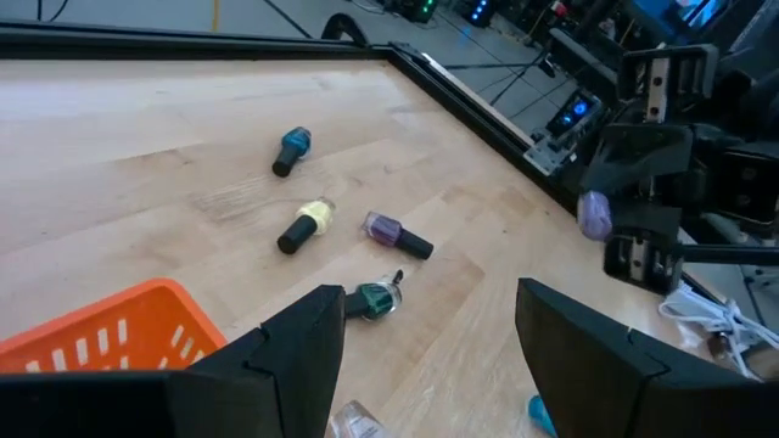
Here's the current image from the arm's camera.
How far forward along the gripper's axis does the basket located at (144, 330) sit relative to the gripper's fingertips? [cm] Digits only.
4.3
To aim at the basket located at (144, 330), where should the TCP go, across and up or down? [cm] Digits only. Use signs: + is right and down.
[-11.6, +4.4]
